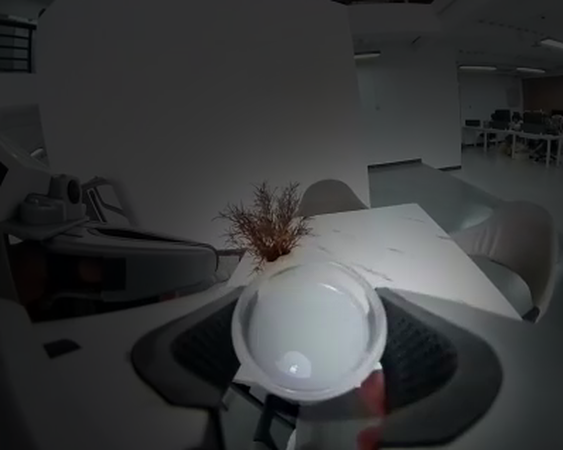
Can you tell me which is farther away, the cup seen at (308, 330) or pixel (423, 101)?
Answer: Pixel (423, 101).
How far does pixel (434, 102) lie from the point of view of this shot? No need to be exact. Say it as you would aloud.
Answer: Three hundred two centimetres.
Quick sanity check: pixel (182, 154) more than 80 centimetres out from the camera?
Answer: Yes.
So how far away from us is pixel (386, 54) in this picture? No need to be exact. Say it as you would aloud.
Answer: Two hundred eighty-four centimetres.
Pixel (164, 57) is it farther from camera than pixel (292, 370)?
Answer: Yes.
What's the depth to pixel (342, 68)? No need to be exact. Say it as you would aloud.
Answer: One hundred twenty-one centimetres.
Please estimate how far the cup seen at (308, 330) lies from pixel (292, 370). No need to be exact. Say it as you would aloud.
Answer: Two centimetres.
